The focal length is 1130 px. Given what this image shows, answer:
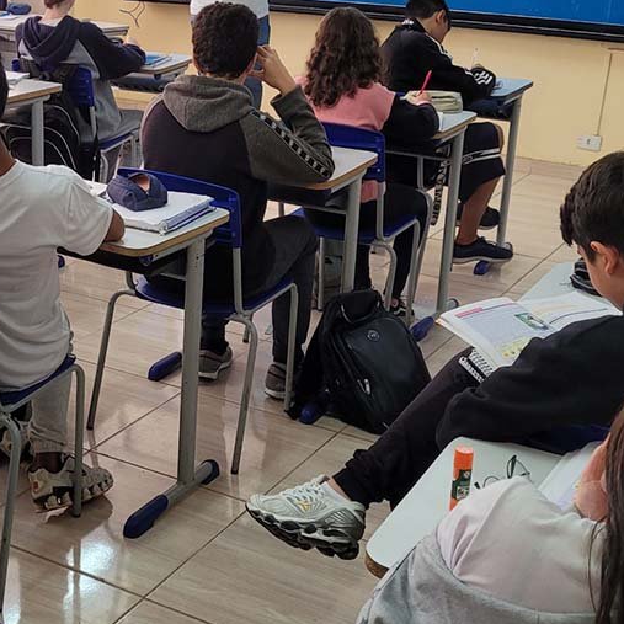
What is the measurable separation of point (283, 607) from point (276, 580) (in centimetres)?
11

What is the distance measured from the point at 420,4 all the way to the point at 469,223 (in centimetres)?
99

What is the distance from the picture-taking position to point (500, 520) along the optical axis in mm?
1264

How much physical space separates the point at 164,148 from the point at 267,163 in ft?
1.04

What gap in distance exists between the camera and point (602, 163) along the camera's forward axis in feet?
6.66

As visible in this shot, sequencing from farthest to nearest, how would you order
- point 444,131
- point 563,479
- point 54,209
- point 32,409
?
point 444,131 → point 32,409 → point 54,209 → point 563,479

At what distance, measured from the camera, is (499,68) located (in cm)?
693

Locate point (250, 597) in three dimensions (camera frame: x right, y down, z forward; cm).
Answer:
(-15, 67, 269)

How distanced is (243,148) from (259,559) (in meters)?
1.16

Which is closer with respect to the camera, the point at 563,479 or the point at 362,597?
the point at 563,479

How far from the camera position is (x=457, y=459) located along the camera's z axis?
1.76 metres

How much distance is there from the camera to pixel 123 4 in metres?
7.97

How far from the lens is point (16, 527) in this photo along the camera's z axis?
2879 mm

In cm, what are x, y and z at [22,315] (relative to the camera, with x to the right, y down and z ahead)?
(-66, 1, 254)

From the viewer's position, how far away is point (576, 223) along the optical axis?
2007 mm

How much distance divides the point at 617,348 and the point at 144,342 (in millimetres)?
2490

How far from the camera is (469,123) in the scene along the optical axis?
445 cm

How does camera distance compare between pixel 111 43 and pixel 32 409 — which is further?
pixel 111 43

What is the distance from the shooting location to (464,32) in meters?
6.99

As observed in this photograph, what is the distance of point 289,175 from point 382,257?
69.5 inches

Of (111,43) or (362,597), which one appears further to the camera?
(111,43)

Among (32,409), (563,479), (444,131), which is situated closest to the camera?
(563,479)

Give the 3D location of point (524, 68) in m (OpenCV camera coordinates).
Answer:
(1.27, -1.46, 6.87)
